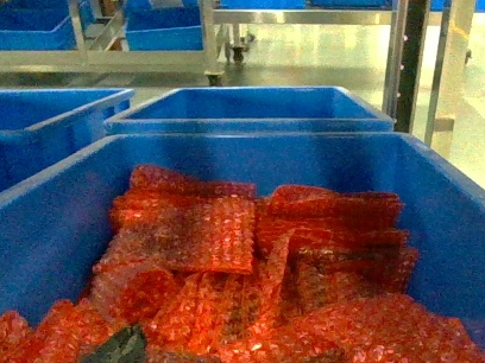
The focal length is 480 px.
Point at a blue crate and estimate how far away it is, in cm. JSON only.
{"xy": [225, 108], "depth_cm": 97.6}
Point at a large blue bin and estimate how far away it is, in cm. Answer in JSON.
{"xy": [39, 126], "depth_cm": 59.6}
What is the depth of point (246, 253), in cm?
41.4
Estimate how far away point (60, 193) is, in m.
0.395
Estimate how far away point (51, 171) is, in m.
0.397
